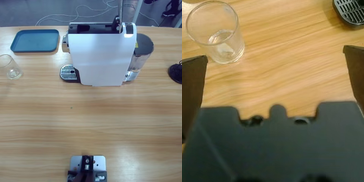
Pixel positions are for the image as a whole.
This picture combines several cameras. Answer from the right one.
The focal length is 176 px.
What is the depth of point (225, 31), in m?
0.32
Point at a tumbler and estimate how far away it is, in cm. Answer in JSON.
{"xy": [215, 31], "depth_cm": 31.6}
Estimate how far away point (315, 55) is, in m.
0.32
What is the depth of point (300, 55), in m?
0.32
